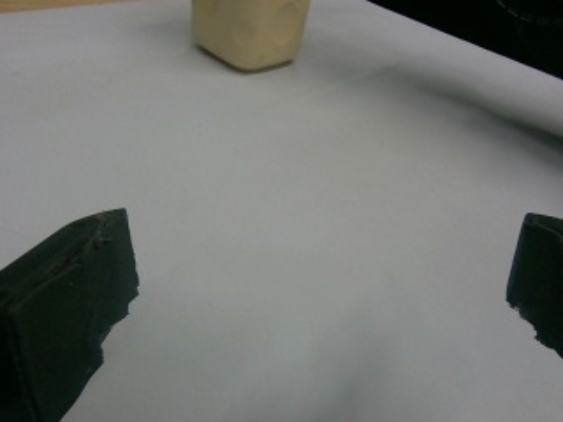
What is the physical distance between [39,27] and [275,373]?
352mm

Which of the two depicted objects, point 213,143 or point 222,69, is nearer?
point 213,143

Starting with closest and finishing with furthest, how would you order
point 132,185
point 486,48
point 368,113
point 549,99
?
point 132,185
point 368,113
point 549,99
point 486,48

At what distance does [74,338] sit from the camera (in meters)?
0.066

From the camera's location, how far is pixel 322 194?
0.233 m

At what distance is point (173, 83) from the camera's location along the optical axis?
0.298 m

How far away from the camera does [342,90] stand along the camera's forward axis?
0.347 meters

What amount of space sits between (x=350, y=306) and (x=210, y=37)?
263mm

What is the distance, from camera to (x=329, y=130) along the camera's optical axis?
291 millimetres

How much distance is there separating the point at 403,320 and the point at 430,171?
136mm

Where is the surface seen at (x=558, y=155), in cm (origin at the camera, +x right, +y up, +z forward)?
(24.8, 5.0, 33.6)

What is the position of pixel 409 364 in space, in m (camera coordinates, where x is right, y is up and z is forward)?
(0.054, -0.066, 0.162)

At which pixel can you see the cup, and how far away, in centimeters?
[250, 30], 30.5 centimeters

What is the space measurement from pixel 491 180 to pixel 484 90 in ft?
0.602

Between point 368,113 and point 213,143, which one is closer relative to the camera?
point 213,143

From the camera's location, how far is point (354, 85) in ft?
1.182

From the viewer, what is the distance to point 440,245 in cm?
22.0

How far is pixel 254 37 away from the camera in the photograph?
309mm
